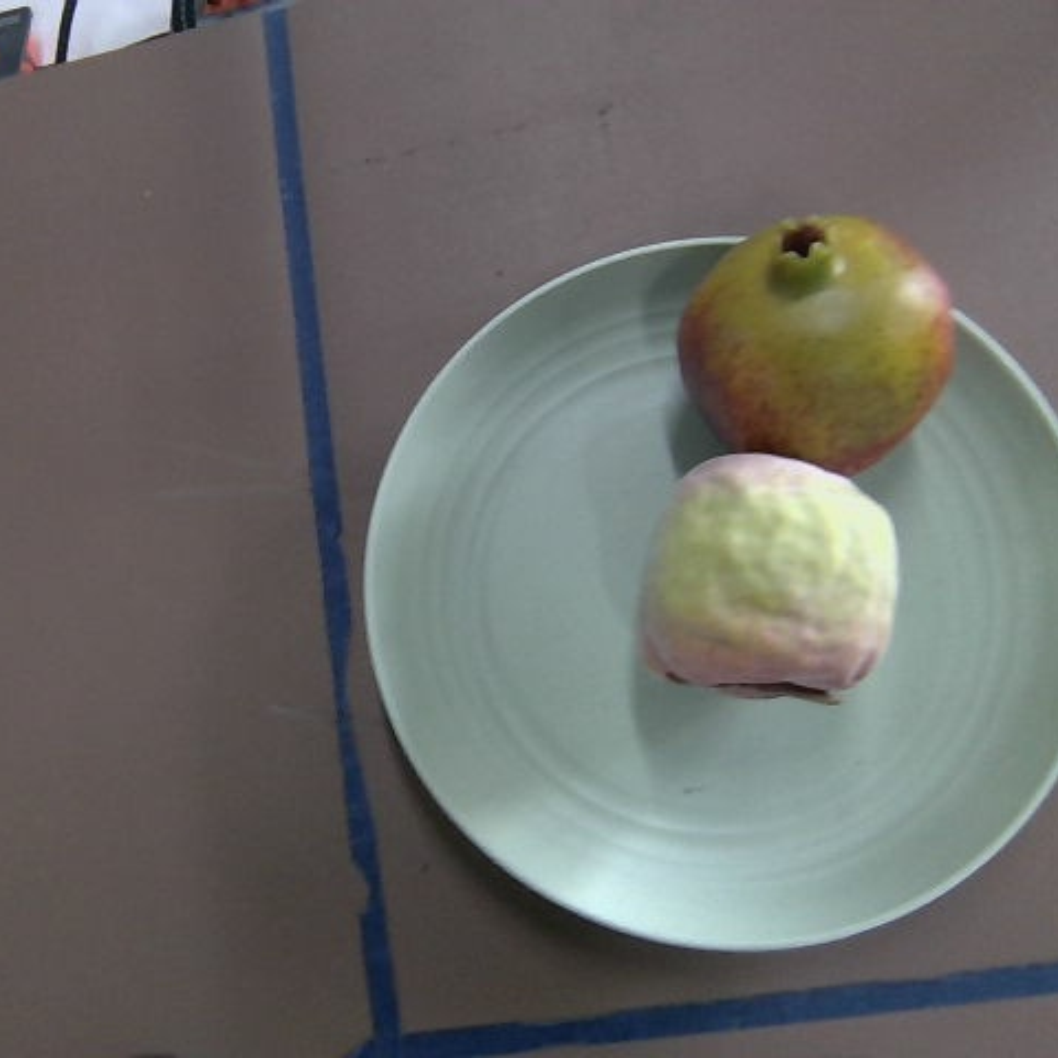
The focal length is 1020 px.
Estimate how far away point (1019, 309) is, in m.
0.353
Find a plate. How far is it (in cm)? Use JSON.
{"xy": [693, 816], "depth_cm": 33.5}
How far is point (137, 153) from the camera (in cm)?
42.9
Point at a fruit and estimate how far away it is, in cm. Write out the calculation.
Position in the image: (814, 342)
Edge pixels: (726, 254), (906, 433)
Size in pixels = sqrt((906 - 726)^2 + (433 - 254)^2) = 254 px
Actual size: about 7.4 cm
Depth = focal length * actual size / size in pixels = 1020 * 7.4 / 254 = 29.7 cm
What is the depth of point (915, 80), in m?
0.375
